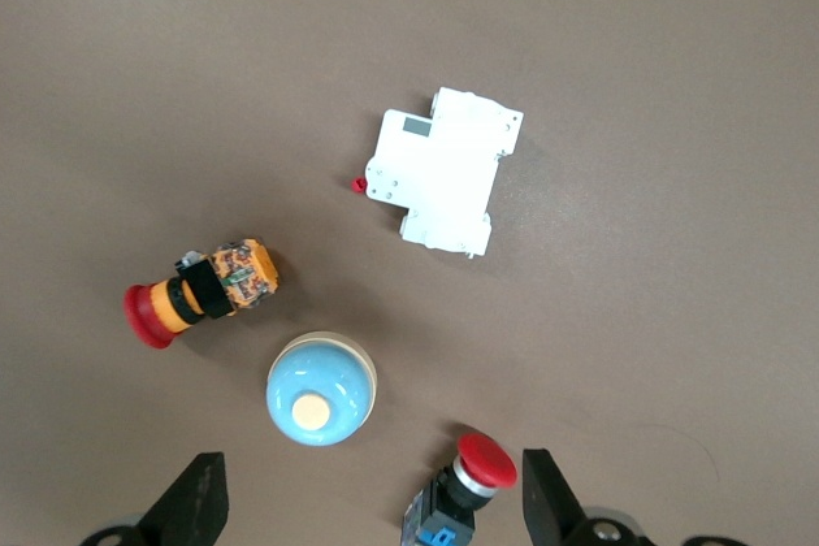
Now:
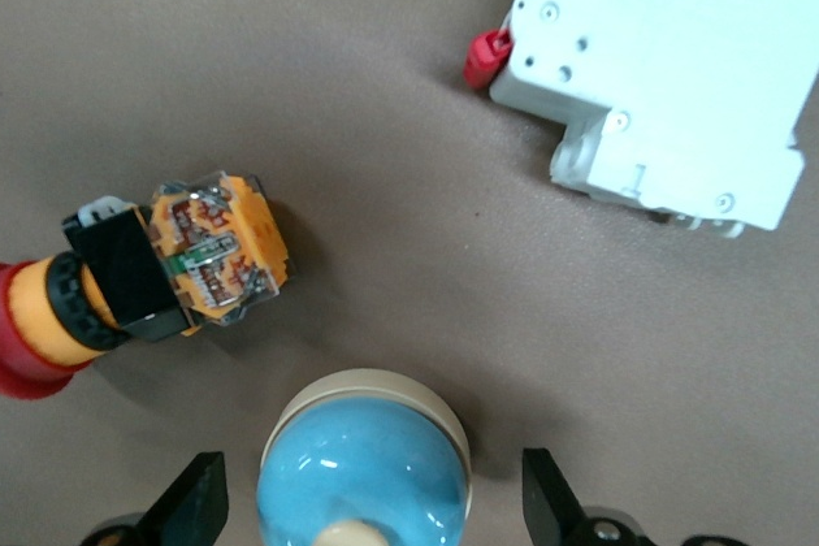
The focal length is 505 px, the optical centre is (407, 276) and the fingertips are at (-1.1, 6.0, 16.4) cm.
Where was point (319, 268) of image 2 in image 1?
[293, 280]
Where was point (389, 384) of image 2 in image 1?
[330, 337]
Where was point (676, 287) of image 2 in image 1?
[459, 280]
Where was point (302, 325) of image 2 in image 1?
[285, 310]
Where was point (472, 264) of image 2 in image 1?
[368, 275]
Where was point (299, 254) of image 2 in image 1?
[283, 274]
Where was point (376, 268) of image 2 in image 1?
[321, 279]
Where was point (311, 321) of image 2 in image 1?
[290, 307]
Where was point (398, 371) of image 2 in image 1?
[335, 331]
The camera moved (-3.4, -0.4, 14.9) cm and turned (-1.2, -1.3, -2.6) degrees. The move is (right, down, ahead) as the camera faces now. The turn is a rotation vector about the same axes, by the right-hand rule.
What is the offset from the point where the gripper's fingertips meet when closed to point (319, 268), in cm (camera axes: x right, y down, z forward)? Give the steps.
In image 1: (293, 280)
Lens distortion: small
With the camera's turn undone = (293, 280) rotated by (1.2, 1.3, 2.6) degrees = (305, 265)
Shift in x = 305 - 319 = -14 px
Pixels from centre = 305 - 407 = -102 px
Depth = (focal length × move right - pixels from centre × move ahead) / shift = (505 × (-3.4) - (-102) × 14.9) / (-14) = (-1717 - (-1519.8)) / (-14) = -197.2 / (-14) = 14.1 cm
Right of the camera = (x - centre x) × depth / focal length = (319 - 407) × 14.1 / 505 = -2.5 cm
Down from the camera = (y - centre y) × depth / focal length = (268 - 276) × 14.1 / 505 = -0.2 cm
From the fingertips = (right, down, depth) - fingertips = (-2.5, -0.2, 14.1) - (-1.1, 6.0, 16.4) = (-1.4, -6.2, -2.3) cm
If I closed now, would that point be between the fingertips? no
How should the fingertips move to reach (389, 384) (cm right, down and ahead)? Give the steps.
In image 1: (330, 337)
Lens distortion: small
With the camera's turn undone = (330, 337) rotated by (1.2, 1.3, 2.6) degrees = (339, 323)
Shift in y = 323 - 384 = -61 px
Pixels from centre = 323 - 276 = 47 px
Depth = (focal length × move down - pixels from centre × move ahead) / shift = (505 × (-0.4) - 47 × 14.9) / (-61) = (-202 - 700.3) / (-61) = -902.3 / (-61) = 14.8 cm
Right of the camera = (x - centre x) × depth / focal length = (389 - 407) × 14.8 / 505 = -0.5 cm
Down from the camera = (y - centre y) × depth / focal length = (384 - 276) × 14.8 / 505 = 3.2 cm
From the fingertips = (right, down, depth) - fingertips = (-0.5, 3.2, 14.8) - (-1.1, 6.0, 16.4) = (0.6, -2.8, -1.6) cm
If I closed now, would that point be between the fingertips? no
